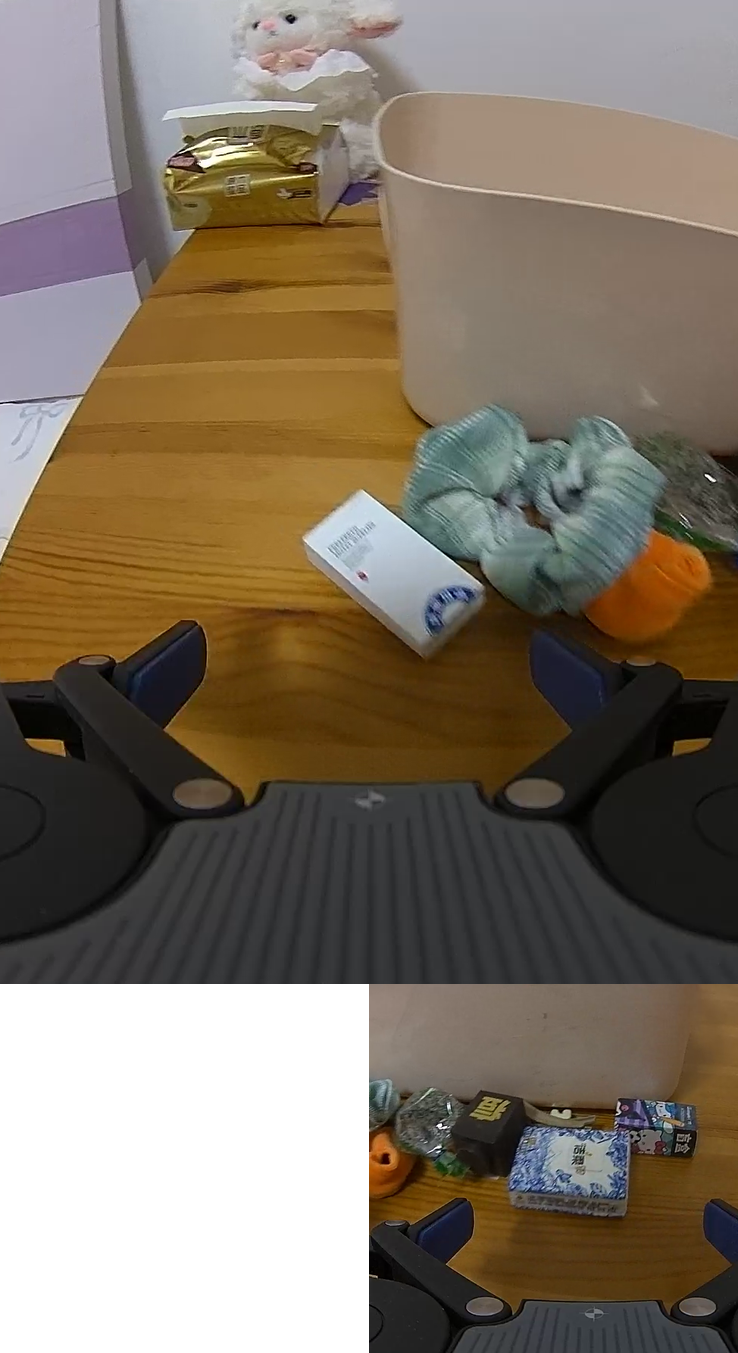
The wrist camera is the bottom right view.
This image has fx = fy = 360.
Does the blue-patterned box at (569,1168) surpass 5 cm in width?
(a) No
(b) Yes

b

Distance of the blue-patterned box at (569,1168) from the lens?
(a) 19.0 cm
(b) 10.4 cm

a

